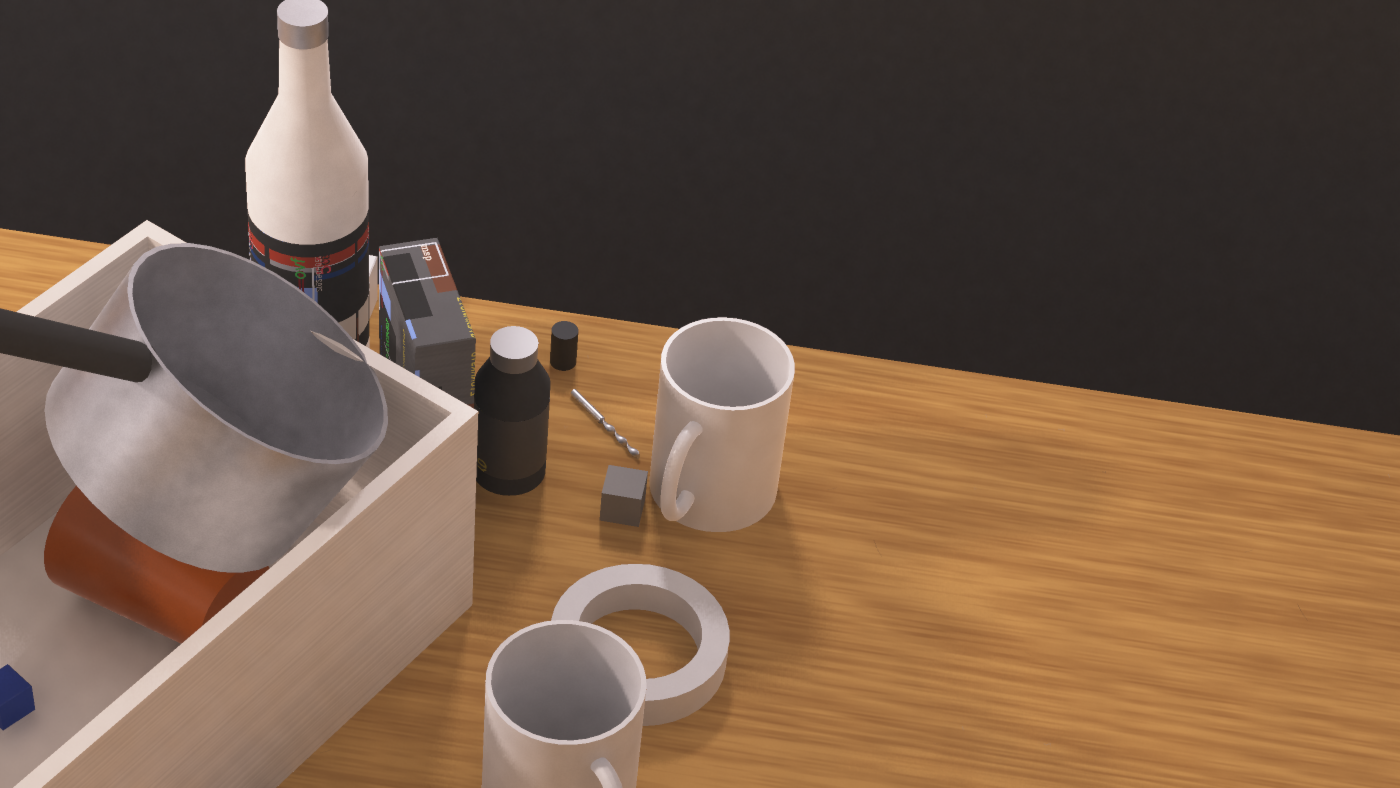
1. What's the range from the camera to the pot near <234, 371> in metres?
1.59 meters.
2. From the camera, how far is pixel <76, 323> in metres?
1.60 meters.
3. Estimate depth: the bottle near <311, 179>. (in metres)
1.63 meters.
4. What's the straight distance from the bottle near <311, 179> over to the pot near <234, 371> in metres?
0.13 meters.
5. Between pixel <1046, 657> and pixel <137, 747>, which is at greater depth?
Pixel <1046, 657>.
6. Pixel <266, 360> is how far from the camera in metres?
1.59 meters.
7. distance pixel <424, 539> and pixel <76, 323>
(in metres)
0.25 meters.
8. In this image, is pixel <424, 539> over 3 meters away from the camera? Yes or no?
No.
